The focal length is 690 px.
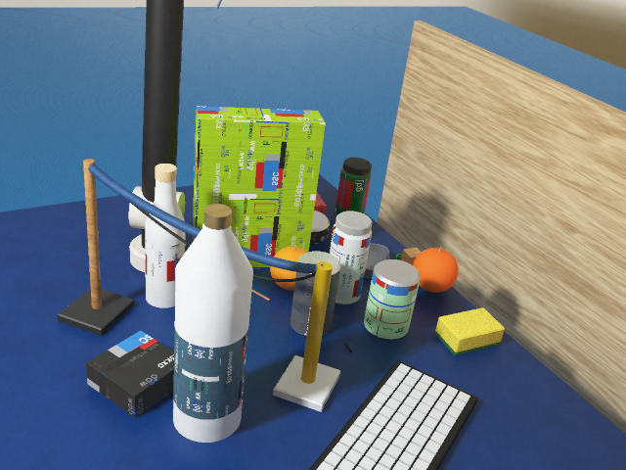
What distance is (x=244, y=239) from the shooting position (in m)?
1.191

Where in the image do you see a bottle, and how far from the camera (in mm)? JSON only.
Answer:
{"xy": [162, 242], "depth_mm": 1042}

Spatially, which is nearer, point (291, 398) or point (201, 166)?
point (291, 398)

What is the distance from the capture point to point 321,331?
92.7cm

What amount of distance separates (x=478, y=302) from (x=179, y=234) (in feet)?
2.527

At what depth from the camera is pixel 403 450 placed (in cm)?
88.3

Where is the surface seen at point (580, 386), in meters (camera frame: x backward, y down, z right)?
(-1.328, 0.294, 0.519)

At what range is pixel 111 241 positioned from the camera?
1.252 meters

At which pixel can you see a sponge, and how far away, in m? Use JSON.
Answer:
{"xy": [469, 331], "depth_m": 1.081}

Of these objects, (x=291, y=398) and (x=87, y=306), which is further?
(x=87, y=306)

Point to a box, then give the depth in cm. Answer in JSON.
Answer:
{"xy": [259, 173], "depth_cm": 113.2}

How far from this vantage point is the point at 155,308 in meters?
1.099

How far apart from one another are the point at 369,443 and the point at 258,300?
1.146 ft

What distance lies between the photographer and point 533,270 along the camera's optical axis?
1383mm

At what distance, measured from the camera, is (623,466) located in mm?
919

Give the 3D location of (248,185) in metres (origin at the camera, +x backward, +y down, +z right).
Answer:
(-1.139, -0.081, -0.105)

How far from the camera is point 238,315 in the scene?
2.605 feet

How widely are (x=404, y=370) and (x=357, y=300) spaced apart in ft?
0.621

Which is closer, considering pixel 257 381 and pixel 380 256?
pixel 257 381

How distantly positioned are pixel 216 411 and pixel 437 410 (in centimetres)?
30.6
